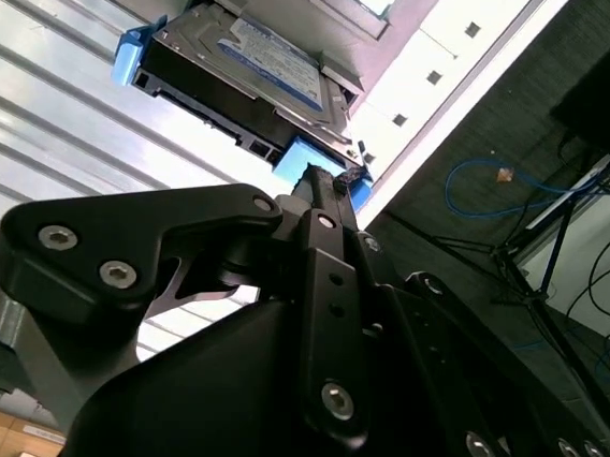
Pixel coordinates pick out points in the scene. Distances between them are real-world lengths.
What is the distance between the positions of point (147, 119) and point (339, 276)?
28.7cm

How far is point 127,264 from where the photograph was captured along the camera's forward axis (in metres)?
0.075

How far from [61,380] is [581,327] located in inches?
71.10

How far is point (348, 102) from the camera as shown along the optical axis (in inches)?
11.21

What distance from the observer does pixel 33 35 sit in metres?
0.295

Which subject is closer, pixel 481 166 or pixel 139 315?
pixel 139 315

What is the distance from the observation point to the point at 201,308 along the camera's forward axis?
44.3cm

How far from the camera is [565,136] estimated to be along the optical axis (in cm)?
121.7

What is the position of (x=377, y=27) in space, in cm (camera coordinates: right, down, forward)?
(4.9, -13.6, 28.4)

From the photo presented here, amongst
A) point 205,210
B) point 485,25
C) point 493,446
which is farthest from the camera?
point 485,25

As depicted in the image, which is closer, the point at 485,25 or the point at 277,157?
the point at 277,157

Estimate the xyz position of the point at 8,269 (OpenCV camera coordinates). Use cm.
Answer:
(-4.9, 0.7, 6.8)

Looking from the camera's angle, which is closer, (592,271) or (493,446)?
(493,446)

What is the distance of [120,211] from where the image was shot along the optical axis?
8.5 centimetres

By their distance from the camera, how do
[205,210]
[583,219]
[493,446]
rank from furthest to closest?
[583,219] → [205,210] → [493,446]

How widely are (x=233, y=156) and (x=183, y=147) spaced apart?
0.042 m

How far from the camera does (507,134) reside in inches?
47.87

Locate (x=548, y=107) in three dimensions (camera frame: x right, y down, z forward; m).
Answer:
(0.667, -0.332, 1.174)

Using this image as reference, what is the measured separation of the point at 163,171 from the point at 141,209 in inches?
11.23

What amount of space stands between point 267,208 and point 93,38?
0.267 meters

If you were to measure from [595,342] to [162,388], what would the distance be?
6.220 feet

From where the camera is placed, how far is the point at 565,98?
1.158 m

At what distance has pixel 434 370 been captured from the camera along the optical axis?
77mm
